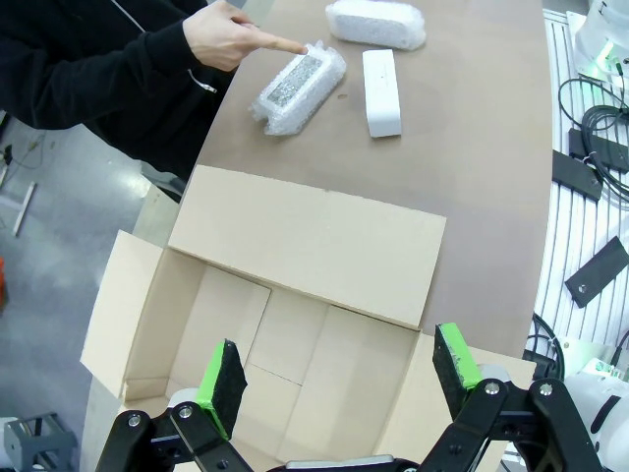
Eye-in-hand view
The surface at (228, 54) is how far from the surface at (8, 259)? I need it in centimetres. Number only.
310.5
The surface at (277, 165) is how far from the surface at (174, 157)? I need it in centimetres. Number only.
35.5
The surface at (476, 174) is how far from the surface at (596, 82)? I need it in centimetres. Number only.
50.5
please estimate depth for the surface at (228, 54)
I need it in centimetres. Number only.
40.6
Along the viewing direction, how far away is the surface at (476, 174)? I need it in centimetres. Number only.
47.8
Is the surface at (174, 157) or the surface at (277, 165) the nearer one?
surface at (277, 165)
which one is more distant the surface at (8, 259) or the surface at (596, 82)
surface at (8, 259)
